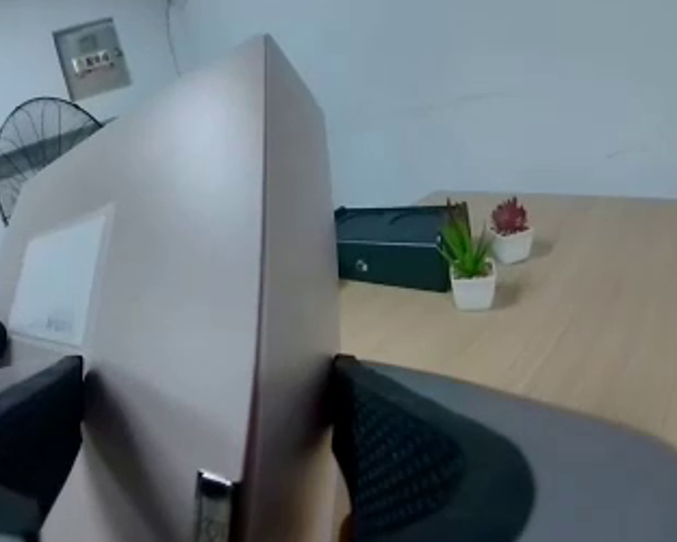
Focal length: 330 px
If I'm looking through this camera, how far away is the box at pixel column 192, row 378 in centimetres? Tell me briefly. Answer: About 7.3cm from the camera.
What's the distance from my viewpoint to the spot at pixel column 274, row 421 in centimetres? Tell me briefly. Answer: I'd estimate 7.3cm.
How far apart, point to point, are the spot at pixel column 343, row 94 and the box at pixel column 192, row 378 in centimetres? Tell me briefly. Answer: Just about 117.9cm.
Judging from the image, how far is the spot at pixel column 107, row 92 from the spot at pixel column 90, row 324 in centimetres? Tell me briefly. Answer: I get 233.9cm.
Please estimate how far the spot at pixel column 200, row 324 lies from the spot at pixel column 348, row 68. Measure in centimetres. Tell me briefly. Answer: That's roughly 114.2cm.
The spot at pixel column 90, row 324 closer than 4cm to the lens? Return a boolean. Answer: false
